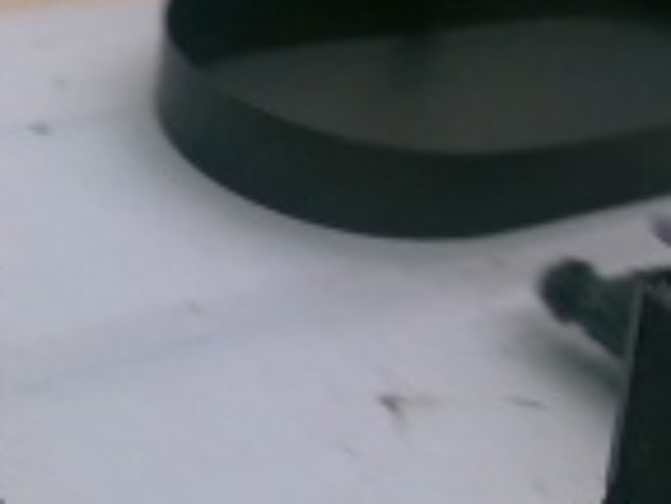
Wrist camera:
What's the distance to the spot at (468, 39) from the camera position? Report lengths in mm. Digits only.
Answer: 445
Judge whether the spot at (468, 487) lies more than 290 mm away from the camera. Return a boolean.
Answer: false
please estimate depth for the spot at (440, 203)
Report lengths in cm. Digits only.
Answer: 30.3
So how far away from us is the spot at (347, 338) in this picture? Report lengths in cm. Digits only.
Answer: 26.5
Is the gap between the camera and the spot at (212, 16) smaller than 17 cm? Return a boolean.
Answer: false
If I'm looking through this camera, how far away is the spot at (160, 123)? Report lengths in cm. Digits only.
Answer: 34.2
